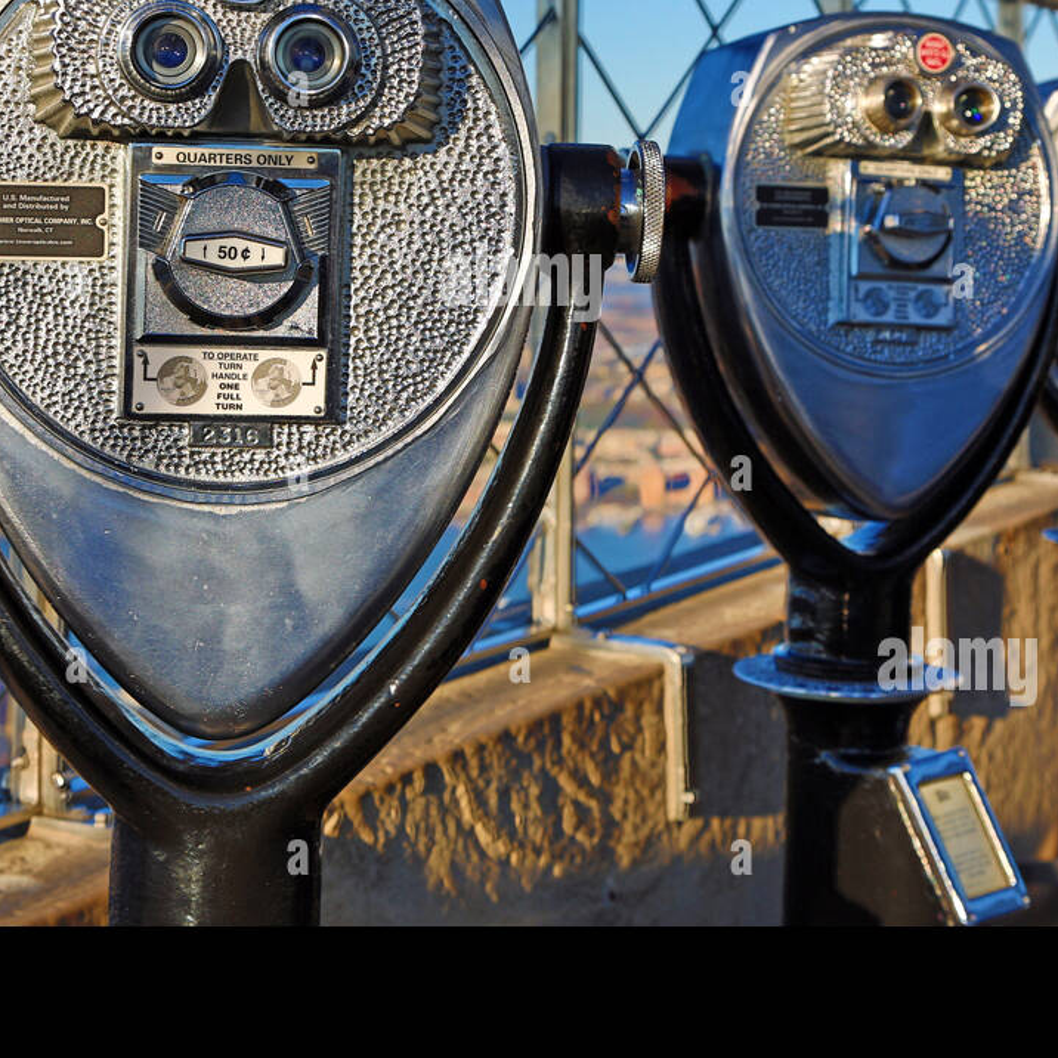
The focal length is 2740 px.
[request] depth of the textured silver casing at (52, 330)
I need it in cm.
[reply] 134.5 cm
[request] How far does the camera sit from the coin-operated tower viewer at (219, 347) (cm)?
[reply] 134.3 cm
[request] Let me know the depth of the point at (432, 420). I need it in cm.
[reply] 137.4 cm
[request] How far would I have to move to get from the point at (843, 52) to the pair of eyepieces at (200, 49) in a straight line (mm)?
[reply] 552 mm
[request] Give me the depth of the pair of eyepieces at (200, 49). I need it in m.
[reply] 1.348 m
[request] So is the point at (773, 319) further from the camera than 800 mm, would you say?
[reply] Yes
